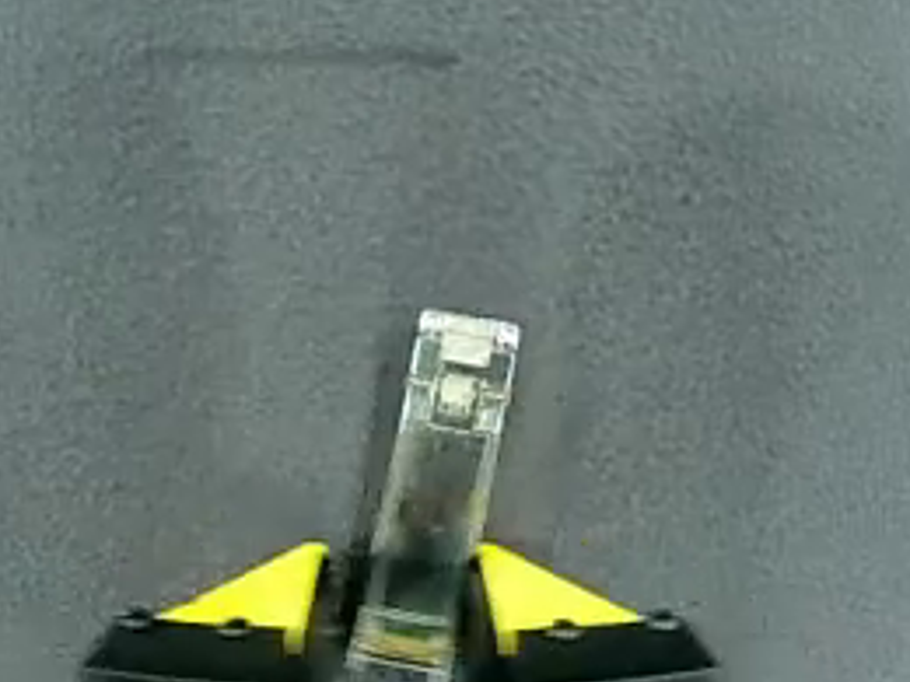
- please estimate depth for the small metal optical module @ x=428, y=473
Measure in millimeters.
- 103 mm
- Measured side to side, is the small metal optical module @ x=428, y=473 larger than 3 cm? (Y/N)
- N
